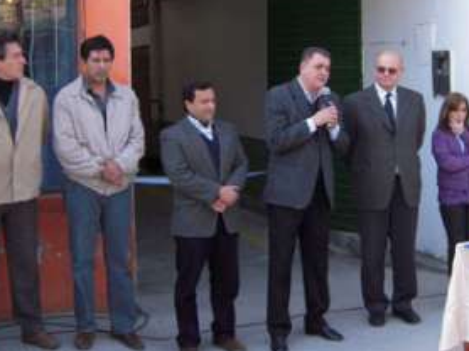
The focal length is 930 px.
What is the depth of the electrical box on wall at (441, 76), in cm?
795.3
